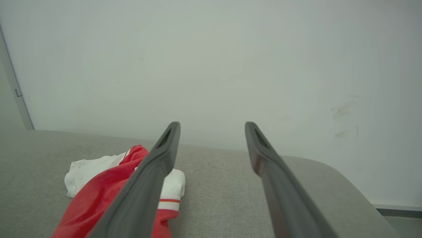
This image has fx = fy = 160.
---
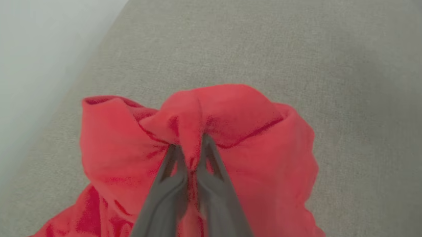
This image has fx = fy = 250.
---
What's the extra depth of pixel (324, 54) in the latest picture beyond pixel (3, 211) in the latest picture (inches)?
3.1
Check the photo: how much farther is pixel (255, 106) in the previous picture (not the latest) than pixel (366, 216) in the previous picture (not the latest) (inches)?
12.5
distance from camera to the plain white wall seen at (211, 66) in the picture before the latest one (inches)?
22.8
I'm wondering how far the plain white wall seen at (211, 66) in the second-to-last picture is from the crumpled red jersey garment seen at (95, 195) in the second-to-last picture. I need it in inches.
19.2
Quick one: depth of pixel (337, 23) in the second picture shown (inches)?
15.6
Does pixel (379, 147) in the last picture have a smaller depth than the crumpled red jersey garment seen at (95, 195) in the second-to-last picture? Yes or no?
no
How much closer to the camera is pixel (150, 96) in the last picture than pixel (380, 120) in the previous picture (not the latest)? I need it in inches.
8.4
